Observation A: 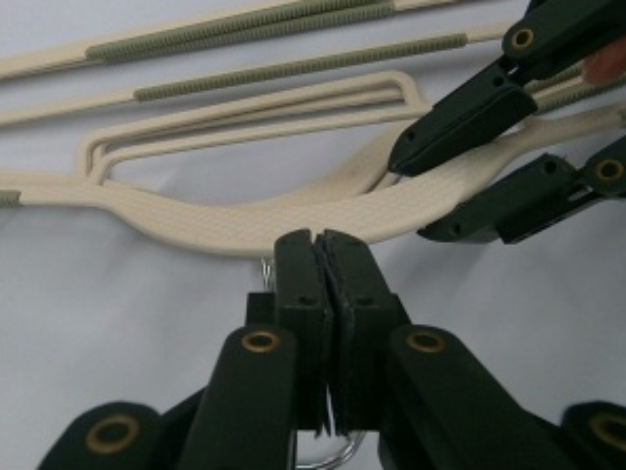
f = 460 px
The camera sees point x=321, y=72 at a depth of 22.2 centimetres.
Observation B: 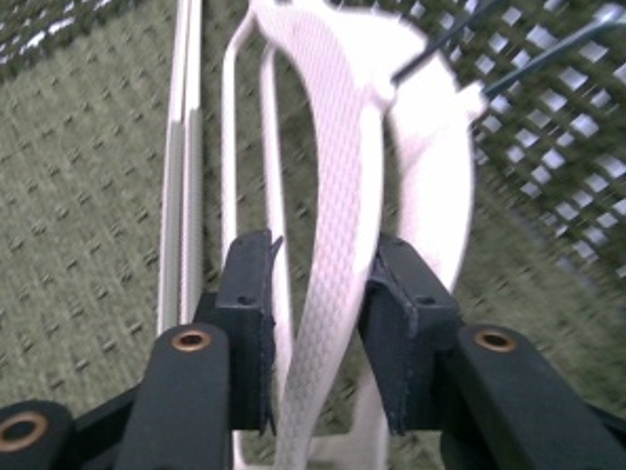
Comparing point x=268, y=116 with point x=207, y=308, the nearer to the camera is point x=207, y=308.
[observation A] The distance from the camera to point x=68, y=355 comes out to 17.2 centimetres.
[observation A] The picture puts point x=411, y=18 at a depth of 23.2 centimetres.
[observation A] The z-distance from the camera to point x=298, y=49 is 22.8 centimetres.
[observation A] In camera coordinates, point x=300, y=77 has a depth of 22.2 centimetres.
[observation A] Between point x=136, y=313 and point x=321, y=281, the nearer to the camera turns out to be point x=321, y=281.
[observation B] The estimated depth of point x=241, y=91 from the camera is 23.9 centimetres.
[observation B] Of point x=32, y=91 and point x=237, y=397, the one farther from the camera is point x=32, y=91.
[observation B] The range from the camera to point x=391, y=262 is 9.0 centimetres.
